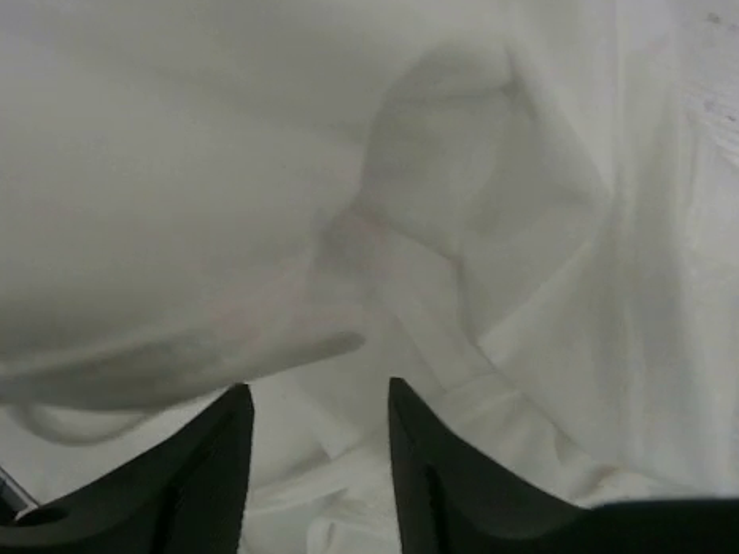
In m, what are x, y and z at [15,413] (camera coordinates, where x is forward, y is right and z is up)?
(0.255, -0.151, -0.058)

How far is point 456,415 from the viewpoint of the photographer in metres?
0.184

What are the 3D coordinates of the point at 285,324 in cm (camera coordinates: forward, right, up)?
(20.0, -2.7, -1.5)

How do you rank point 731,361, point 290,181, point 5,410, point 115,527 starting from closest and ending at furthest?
point 115,527 → point 731,361 → point 290,181 → point 5,410

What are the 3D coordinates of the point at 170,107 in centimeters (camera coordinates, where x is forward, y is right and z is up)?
(20.5, -6.5, 5.6)

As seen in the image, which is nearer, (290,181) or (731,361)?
(731,361)

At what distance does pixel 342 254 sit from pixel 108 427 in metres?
0.120

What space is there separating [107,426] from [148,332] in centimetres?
5.8

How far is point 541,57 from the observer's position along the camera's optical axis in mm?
166

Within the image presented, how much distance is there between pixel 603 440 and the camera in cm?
17.0

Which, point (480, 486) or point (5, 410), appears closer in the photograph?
point (480, 486)

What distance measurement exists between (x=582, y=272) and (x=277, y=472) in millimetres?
118

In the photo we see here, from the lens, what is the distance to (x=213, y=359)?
8.08 inches

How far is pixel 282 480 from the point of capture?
0.683 feet

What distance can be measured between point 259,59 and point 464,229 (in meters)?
0.082

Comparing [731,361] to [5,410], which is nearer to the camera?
[731,361]

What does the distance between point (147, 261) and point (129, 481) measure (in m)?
0.127

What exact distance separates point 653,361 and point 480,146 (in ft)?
0.240

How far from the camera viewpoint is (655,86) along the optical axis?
162mm

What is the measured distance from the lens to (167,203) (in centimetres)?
20.1

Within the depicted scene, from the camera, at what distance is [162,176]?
0.201 metres

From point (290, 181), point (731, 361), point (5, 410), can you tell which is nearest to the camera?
point (731, 361)

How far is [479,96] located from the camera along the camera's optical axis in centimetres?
17.4
